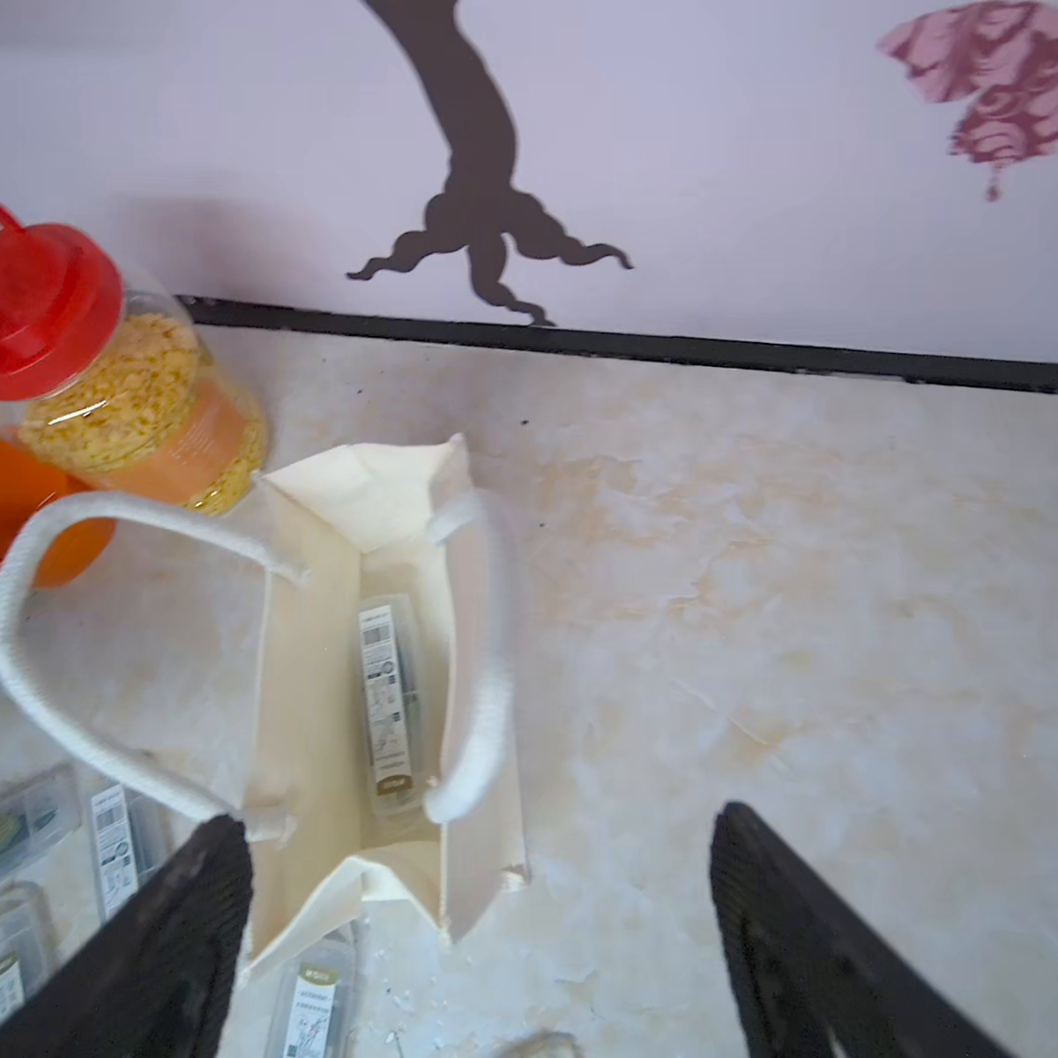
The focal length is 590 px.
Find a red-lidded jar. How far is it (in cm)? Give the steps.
Pixel: (80, 358)
Edges: (26, 449), (142, 275)
Apparent size = √((142 − 26)² + (449 − 275)²) = 209 px
Physical size ≈ 13.1 cm
Distance = focal length × physical size / apparent size = 590 × 13.1 / 209 = 37.0 cm
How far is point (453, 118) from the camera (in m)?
0.406
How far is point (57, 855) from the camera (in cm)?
42.5
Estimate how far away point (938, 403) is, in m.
0.462
